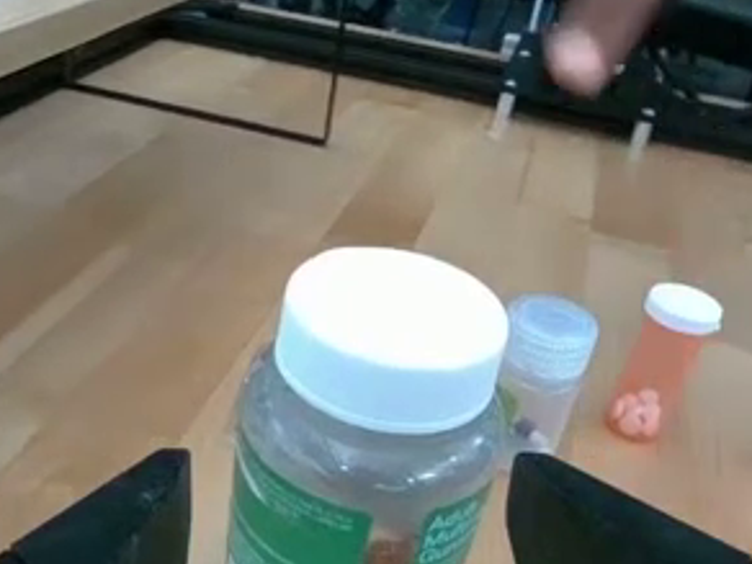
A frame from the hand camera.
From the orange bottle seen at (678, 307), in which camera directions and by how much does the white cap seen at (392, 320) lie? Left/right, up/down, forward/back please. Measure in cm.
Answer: 12.4 cm left / 1.0 cm down / 12.9 cm back
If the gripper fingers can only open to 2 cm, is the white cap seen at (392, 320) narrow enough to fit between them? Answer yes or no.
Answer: no
